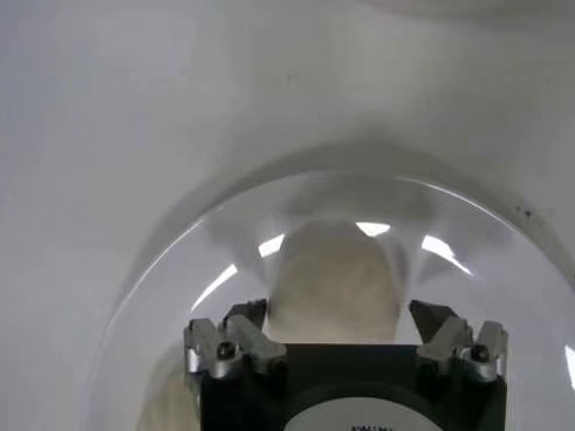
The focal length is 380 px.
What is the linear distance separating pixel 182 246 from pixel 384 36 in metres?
0.190

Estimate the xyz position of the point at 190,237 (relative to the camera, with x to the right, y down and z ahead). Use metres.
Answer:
(-0.057, 0.013, 0.234)

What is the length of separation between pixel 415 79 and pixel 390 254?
119 millimetres

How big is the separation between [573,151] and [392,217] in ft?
0.439

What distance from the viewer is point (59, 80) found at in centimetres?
27.0

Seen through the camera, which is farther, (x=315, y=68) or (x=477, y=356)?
(x=315, y=68)

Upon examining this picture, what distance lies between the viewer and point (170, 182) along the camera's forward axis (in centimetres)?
26.2

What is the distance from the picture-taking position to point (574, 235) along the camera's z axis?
238 mm

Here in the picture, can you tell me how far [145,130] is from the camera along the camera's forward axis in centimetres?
26.4

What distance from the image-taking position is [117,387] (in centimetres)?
24.1

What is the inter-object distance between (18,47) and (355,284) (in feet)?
0.900

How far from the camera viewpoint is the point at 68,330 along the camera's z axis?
0.264m

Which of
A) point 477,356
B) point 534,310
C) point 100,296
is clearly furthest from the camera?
point 100,296

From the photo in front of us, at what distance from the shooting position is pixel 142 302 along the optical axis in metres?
0.236

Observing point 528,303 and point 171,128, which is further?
point 171,128

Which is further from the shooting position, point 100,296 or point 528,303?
point 100,296

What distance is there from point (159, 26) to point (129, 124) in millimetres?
70

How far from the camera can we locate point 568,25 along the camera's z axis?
24.3 centimetres

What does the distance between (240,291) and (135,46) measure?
0.178m

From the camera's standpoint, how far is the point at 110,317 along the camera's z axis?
0.860ft

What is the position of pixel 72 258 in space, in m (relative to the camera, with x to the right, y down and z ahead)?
(-0.142, 0.028, 0.265)

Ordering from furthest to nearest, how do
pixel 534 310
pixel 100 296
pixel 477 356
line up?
pixel 100 296, pixel 534 310, pixel 477 356

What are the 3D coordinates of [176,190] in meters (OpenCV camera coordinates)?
(-0.073, -0.017, 0.261)
